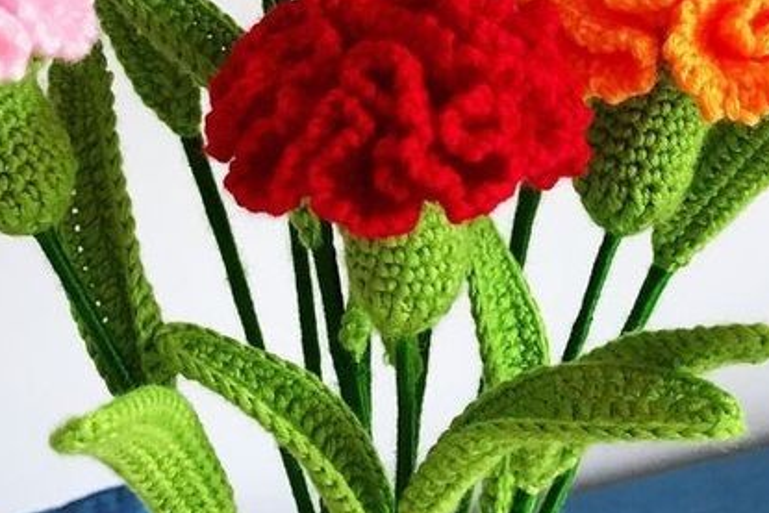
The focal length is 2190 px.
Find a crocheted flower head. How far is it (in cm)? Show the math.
Pixel: (399, 99)
Opposite edges: (206, 121), (577, 80)
Size in the image = sqrt((577 - 206)^2 + (121 - 80)^2) = 373 px
True size ≈ 7.1 cm
Depth = focal length * true size / size in the image = 2190 * 7.1 / 373 = 41.7 cm
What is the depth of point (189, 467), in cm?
48.7
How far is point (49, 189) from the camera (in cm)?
46.8
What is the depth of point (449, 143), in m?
0.41
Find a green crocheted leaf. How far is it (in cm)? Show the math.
Pixel: (564, 423)
Opposite edges: (408, 482), (727, 393)
Size in the image = sqrt((727 - 408)^2 + (482 - 393)^2) = 331 px
True size ≈ 6.8 cm
Depth = focal length * true size / size in the image = 2190 * 6.8 / 331 = 45.0 cm
